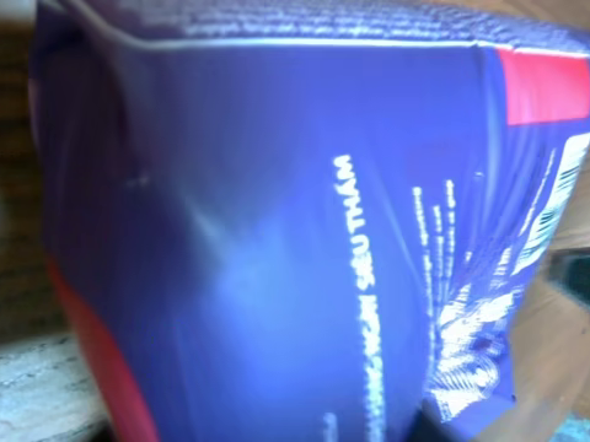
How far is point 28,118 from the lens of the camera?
0.237 feet

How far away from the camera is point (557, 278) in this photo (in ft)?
0.579

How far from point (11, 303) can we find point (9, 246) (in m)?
0.013

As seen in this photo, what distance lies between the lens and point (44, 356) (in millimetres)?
88

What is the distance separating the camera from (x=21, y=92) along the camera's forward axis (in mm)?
70

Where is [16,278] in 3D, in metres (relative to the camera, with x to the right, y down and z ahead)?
(-0.058, 0.012, 0.079)

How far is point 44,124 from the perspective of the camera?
0.234 ft

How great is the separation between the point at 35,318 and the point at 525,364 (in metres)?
0.439

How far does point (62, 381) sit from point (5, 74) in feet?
0.231

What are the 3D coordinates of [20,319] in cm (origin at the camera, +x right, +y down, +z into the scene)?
(-6.0, 2.2, 8.2)

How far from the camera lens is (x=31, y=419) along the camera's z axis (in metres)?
0.091

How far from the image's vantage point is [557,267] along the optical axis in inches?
6.99

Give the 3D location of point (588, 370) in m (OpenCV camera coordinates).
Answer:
(0.494, 0.253, 0.706)

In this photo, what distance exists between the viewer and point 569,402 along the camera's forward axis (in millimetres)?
691

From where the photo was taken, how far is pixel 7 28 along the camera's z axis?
0.066m
